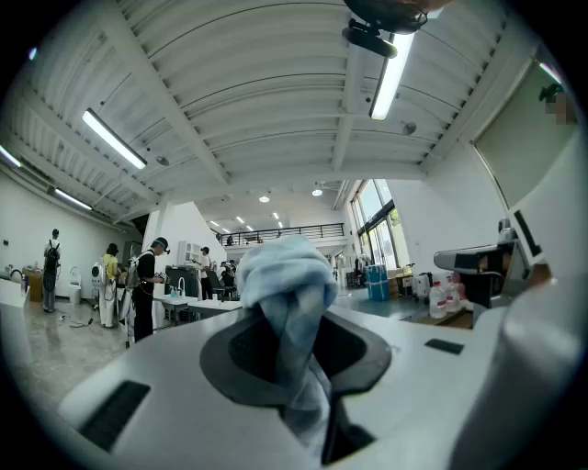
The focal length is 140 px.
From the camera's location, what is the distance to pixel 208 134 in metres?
1.481

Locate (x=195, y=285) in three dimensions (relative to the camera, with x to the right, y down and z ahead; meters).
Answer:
(-2.079, 1.056, 2.505)

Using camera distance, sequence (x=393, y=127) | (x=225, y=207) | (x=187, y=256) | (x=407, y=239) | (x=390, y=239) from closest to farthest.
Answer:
(x=393, y=127), (x=407, y=239), (x=187, y=256), (x=390, y=239), (x=225, y=207)

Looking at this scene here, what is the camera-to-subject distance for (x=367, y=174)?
2.210 metres

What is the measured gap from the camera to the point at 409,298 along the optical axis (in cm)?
244.4

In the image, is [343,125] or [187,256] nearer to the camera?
[343,125]

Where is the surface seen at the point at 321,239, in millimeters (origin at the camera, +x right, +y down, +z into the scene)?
(1499, 208, 7459)

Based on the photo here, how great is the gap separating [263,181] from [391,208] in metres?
4.101

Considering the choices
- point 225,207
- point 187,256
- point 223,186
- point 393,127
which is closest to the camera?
point 393,127

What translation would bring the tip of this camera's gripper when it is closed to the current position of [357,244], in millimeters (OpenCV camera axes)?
(3197, 412, 6456)

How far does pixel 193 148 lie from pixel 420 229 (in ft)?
15.038

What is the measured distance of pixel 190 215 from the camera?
13.568ft

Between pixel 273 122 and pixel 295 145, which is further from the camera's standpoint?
pixel 295 145

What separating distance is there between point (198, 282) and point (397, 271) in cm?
503.0

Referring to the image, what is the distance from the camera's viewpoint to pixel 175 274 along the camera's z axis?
88.46 inches

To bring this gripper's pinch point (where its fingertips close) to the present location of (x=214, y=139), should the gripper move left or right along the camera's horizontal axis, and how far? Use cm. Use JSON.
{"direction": "left", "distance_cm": 113.1}

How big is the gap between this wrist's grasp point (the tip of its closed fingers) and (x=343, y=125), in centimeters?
205.0

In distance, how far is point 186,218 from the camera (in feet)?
12.754

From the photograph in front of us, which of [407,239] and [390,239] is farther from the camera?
[390,239]

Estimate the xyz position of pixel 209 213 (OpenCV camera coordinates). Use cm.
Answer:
(-490.6, -127.8, 733.8)

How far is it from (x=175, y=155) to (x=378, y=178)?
3548 millimetres

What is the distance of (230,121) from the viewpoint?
137.5 centimetres

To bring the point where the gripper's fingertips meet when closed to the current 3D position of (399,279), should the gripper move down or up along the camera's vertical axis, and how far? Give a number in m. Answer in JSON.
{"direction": "down", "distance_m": 1.083}

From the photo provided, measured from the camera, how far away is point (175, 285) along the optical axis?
7.168 feet

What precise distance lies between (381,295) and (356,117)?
3.693 m

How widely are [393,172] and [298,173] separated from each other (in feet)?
5.944

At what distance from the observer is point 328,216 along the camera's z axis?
752.5 cm
